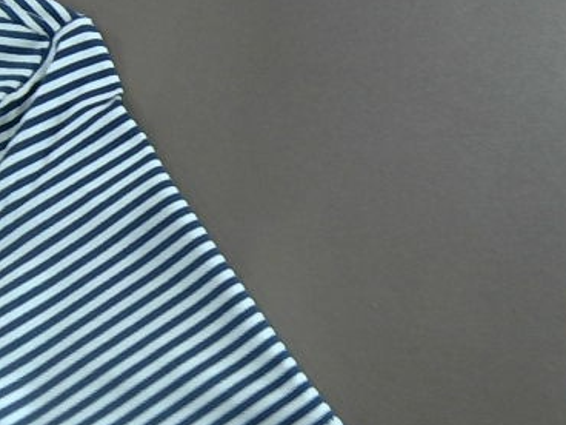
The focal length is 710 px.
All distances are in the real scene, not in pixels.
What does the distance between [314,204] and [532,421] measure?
10.4cm

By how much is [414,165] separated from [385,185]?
0.51 inches

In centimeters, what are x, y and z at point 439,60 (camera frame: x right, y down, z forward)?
(5.9, -5.7, 26.2)

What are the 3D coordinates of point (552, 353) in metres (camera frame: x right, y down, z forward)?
(0.091, 0.047, 0.236)

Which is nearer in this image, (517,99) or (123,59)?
(517,99)

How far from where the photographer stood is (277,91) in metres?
0.270

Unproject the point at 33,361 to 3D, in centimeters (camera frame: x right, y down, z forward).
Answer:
(-8.7, 5.2, 26.3)

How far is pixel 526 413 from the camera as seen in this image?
0.235 metres

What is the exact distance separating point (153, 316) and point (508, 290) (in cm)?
12.5

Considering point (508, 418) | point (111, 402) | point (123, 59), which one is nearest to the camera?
point (508, 418)

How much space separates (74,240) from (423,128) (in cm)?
13.4

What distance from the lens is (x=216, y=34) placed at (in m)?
0.279

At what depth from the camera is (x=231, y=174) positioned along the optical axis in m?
0.267

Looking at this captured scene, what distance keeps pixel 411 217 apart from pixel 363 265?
24 mm

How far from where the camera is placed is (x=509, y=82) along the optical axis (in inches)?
10.07

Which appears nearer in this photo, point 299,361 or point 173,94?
point 299,361

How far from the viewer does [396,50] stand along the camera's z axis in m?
0.265

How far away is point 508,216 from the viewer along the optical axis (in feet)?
0.810

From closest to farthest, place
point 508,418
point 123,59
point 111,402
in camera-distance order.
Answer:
point 508,418
point 111,402
point 123,59

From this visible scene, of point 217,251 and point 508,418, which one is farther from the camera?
point 217,251

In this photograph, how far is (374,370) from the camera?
0.805 feet

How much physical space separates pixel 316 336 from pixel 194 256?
5.2 centimetres

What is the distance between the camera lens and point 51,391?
0.261 meters
